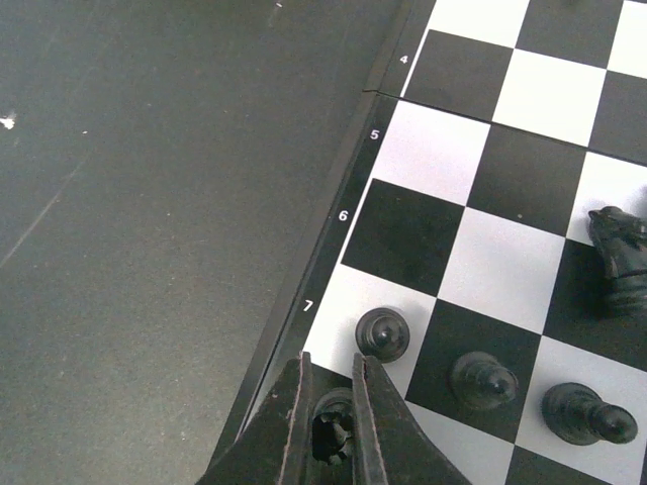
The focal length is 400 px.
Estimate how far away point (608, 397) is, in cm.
10.8
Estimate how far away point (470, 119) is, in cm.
13.5
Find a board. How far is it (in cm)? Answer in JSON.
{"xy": [503, 130], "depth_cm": 13.3}
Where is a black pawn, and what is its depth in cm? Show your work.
Location: (576, 413)
Edges: (545, 395), (624, 443)
Apparent size = √((624 − 545)² + (443 − 395)²) = 92 px
True size ≈ 2.1 cm
Distance from the camera = focal length × true size ÷ apparent size = 400 × 2.1 ÷ 92 = 9.1 cm
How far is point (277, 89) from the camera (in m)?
0.164
